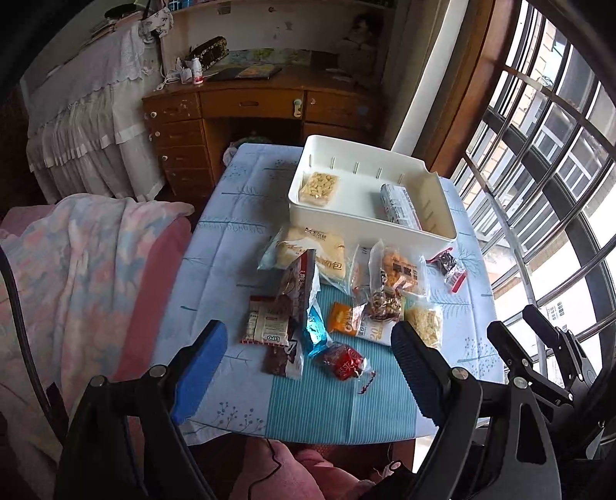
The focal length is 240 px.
depth from camera for the surface at (238, 111)
A rough figure will do.

91 cm

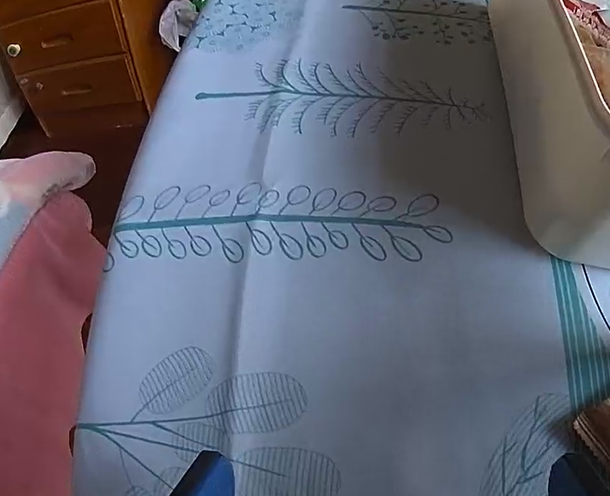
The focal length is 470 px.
depth from camera for the surface at (454, 7)
A rough figure will do.

30 cm

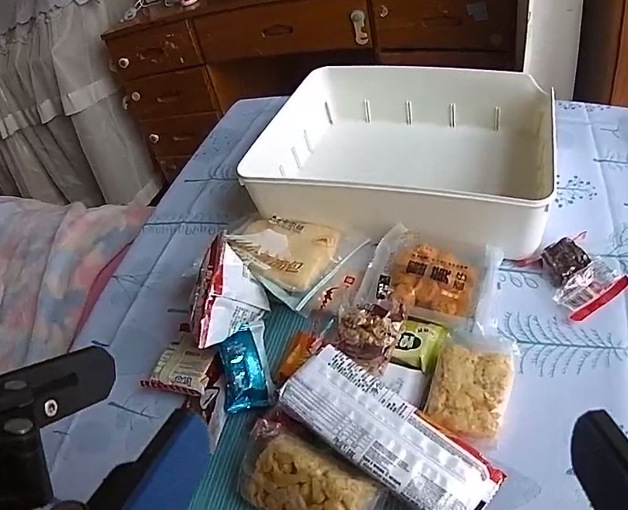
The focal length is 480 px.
depth from camera for the surface at (214, 0)
A rough figure will do.

115 cm

